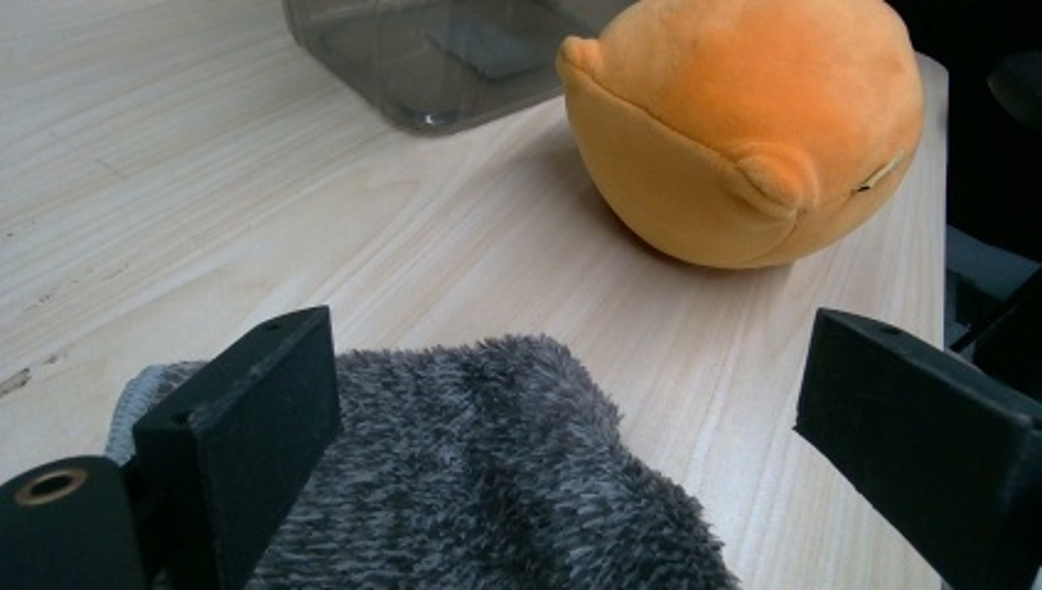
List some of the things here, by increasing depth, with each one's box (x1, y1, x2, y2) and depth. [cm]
- gray fluffy cloth: [108, 337, 737, 590]; 13.5 cm
- orange plush toy: [558, 0, 924, 268]; 17.0 cm
- transparent plastic container: [283, 0, 632, 135]; 23.1 cm

